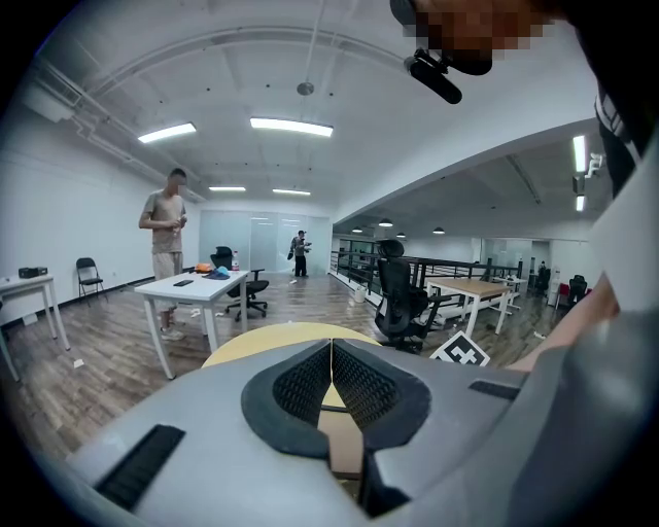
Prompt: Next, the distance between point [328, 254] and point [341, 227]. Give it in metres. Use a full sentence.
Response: The 3D distance between point [328, 254] and point [341, 227] comes to 1.20 m.

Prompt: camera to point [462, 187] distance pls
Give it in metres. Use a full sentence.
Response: Point [462, 187] sits 4.00 m from the camera.

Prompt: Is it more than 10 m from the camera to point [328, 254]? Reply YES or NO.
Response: NO

